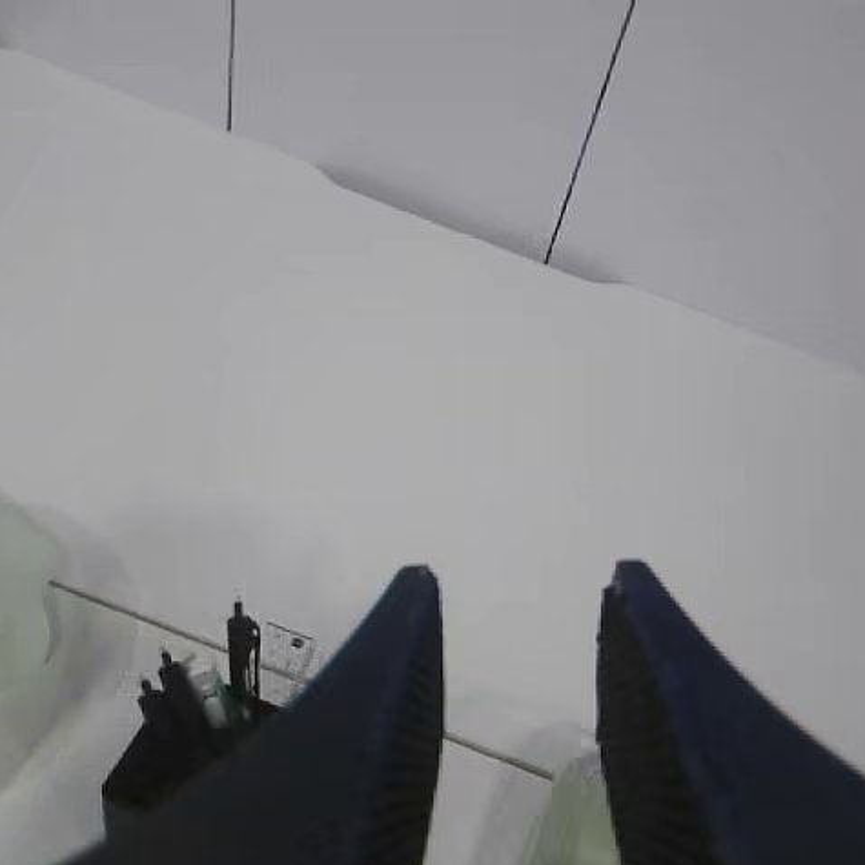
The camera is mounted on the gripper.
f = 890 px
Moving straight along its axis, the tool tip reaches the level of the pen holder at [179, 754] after 24.9 cm.
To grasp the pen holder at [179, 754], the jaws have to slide left.
